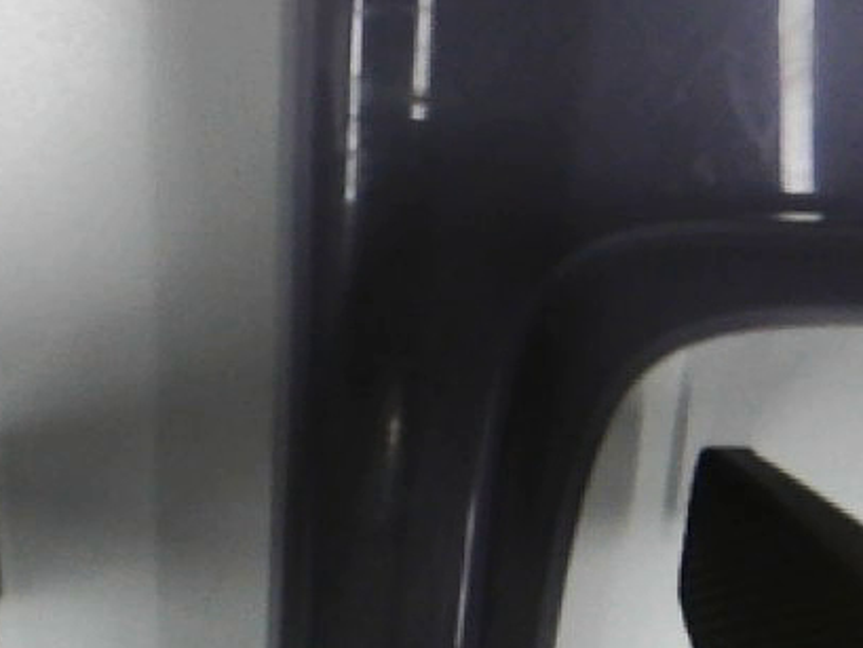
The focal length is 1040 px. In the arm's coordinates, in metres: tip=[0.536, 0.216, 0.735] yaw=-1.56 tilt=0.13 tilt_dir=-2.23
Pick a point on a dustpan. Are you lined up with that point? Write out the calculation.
Dustpan: at (572, 28)
Where the gripper would land: (328, 482)
Offset right in the picture ≈ 0.027 m
Offset up in the picture ≈ 0.055 m
Picture right, in the arm's axes = (cos(yaw), sin(yaw)) = (cos(-1.56), sin(-1.56)) = (0.011, -1.000)
Picture up, in the arm's axes = (-sin(yaw), cos(yaw)) = (1.000, 0.011)
Move = offset right × picture right + offset up × picture up = 0.027 × (0.011, -1.000) + 0.055 × (1.000, 0.011) = (0.055, -0.026) m
Target = tip + move = (0.536, 0.216) + (0.055, -0.026) = (0.591, 0.190) m
Length of the move = √(0.055² + (-0.026)²) = 0.061 m
Lined up (within 0.02 m)? 0.061 ≥ 0.02, so no
